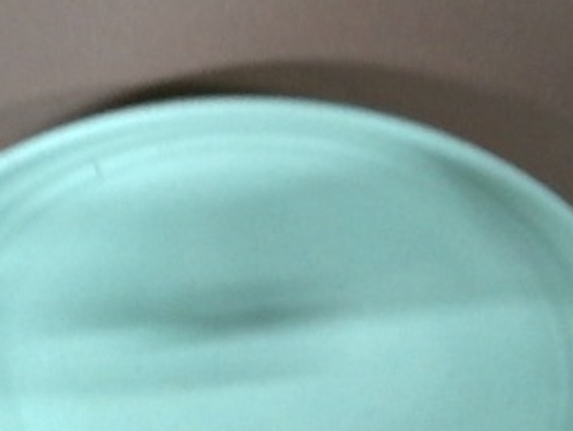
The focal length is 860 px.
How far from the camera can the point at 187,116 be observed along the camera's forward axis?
0.552 ft

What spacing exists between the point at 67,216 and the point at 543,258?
10.7cm

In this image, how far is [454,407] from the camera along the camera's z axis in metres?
0.221

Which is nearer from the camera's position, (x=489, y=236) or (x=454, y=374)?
(x=489, y=236)

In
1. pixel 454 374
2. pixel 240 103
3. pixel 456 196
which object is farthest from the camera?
pixel 454 374

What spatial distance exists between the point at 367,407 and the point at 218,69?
9.6 centimetres

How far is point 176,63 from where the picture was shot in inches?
7.18

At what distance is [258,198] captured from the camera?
192mm

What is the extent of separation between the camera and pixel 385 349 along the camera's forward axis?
213 millimetres

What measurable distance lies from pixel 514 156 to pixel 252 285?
0.222 ft

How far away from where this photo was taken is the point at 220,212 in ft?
0.638

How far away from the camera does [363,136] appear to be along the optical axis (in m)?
0.177

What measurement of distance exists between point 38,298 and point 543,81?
0.126 m

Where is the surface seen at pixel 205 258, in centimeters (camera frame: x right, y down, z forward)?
(-1.8, 1.0, 20.1)

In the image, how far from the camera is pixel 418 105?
18.6 centimetres

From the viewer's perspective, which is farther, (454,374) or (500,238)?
(454,374)

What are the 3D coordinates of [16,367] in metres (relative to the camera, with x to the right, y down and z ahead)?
(-0.065, 0.037, 0.217)

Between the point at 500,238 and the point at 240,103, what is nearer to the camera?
the point at 240,103

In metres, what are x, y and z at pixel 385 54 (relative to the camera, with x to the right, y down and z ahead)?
(0.021, -0.034, 0.180)

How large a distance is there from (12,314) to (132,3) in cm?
8.1

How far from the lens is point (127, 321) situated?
21.0 cm

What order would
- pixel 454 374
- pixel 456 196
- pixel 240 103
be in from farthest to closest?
pixel 454 374
pixel 456 196
pixel 240 103

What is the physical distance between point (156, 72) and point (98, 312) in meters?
0.061
